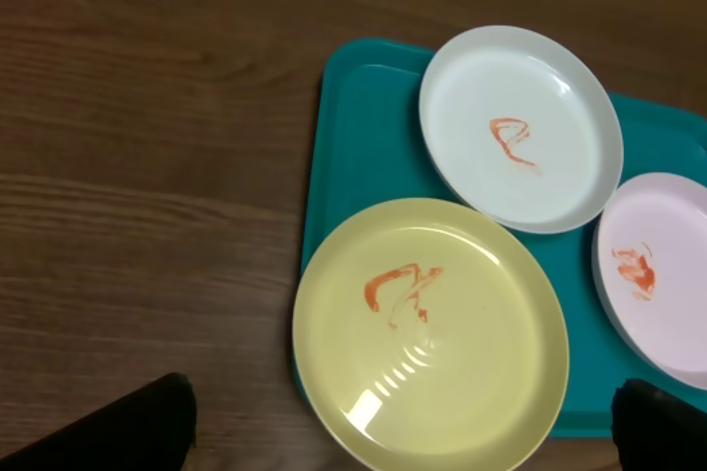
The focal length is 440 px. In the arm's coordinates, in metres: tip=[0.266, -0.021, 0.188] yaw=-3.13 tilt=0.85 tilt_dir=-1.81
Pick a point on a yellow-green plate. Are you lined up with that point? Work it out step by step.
Yellow-green plate: pixel (432, 335)
Spot straight below the gripper: (319, 403)
Gap right in the image ~ 0.073 m
Gap up in the image ~ 0.043 m
Image right, in the arm's axes = (cos(yaw), sin(yaw)) = (cos(-3.13), sin(-3.13)) = (-1.000, -0.012)
Image up, in the arm's axes = (-sin(yaw), cos(yaw)) = (0.012, -1.000)
Move = gap right * image right + gap up * image up = 0.073 * (-1.000, -0.012) + 0.043 * (0.012, -1.000) = (-0.072, -0.044) m
New position = tip + move = (0.266, -0.021) + (-0.072, -0.044) = (0.194, -0.065) m
Distance to move = sqrt((-0.072)**2 + (-0.044)**2) = 0.084 m
Lined up (within 0.02 m)? 0.084 >= 0.02, so no
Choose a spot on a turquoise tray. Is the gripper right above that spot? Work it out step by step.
Turquoise tray: pixel (371, 168)
Spot straight below the gripper: (319, 403)
Gap right in the image ~ 0.029 m
Gap up in the image ~ 0.170 m
Image right, in the arm's axes = (cos(yaw), sin(yaw)) = (cos(-3.13), sin(-3.13)) = (-1.000, -0.012)
Image up, in the arm's axes = (-sin(yaw), cos(yaw)) = (0.012, -1.000)
Move = gap right * image right + gap up * image up = 0.029 * (-1.000, -0.012) + 0.170 * (0.012, -1.000) = (-0.027, -0.170) m
New position = tip + move = (0.266, -0.021) + (-0.027, -0.170) = (0.239, -0.191) m
Distance to move = sqrt((-0.027)**2 + (-0.170)**2) = 0.172 m
Lined up (within 0.02 m)? 0.172 >= 0.02, so no
